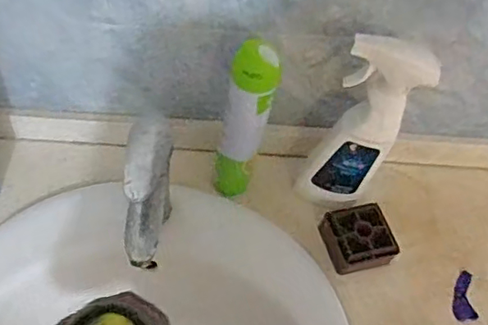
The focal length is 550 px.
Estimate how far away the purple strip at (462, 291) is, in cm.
70.2
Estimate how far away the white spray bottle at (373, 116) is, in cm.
66.2
